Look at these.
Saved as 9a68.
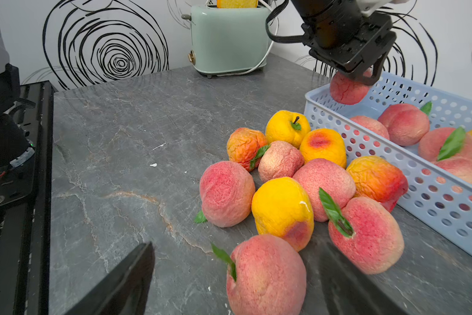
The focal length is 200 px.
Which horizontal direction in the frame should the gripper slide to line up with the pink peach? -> Right
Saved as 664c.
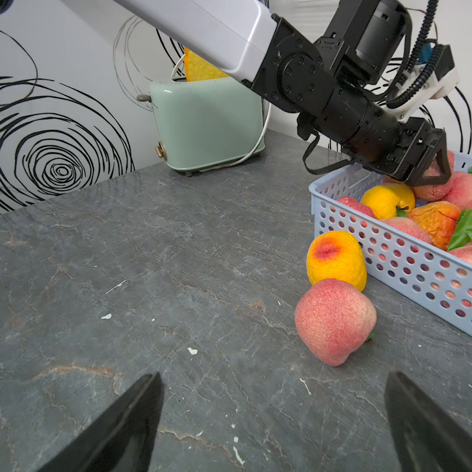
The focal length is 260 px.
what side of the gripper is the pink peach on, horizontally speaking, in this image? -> Right
